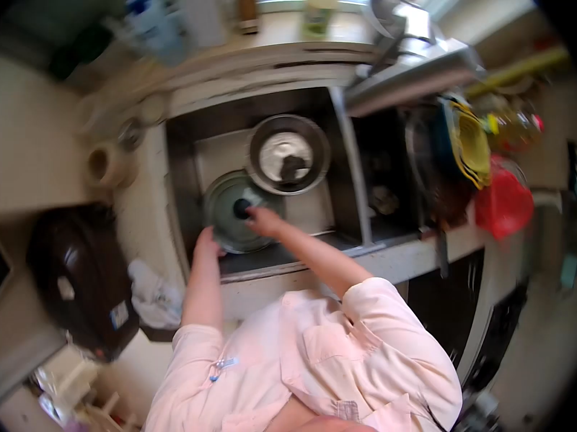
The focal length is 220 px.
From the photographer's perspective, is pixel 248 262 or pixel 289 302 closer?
pixel 289 302

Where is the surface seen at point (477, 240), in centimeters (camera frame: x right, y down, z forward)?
(63.3, 7.6, 53.2)

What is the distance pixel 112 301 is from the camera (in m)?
0.320

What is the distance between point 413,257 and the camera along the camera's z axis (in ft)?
1.680

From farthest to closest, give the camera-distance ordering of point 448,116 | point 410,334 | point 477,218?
point 477,218 > point 448,116 > point 410,334

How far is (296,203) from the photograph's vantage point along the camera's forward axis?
0.863 meters

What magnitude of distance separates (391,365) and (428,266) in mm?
436

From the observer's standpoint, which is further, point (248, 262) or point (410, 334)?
point (248, 262)

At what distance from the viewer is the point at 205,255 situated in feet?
1.507

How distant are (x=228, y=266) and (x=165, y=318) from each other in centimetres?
24.8

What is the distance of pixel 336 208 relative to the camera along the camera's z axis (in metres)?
0.659

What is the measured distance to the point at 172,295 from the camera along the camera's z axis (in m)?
0.451

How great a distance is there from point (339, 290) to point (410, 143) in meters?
0.355

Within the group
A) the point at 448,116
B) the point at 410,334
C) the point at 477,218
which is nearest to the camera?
the point at 410,334

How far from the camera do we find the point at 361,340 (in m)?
0.239

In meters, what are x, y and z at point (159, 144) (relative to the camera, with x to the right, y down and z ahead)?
(-0.292, -0.168, 0.426)

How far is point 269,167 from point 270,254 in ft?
0.870

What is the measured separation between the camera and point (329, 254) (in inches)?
14.90

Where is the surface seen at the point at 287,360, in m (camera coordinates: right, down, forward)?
(0.001, 0.176, 0.228)

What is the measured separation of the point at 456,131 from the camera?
1.209 feet

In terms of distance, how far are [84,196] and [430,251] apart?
2.726ft

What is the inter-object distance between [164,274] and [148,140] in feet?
1.054
